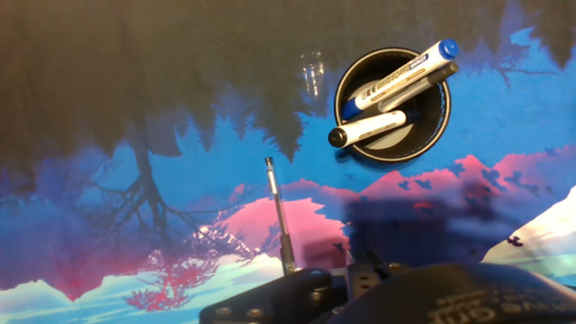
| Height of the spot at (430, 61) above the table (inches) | 4.8 |
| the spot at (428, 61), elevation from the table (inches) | 4.7 |
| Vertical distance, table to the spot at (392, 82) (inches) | 3.4 |
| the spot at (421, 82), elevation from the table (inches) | 3.8 |
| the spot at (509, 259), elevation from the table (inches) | 0.0 |
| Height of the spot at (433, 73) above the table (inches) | 4.3 |
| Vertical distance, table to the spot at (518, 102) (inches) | 0.0 |
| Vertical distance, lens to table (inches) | 16.8 |
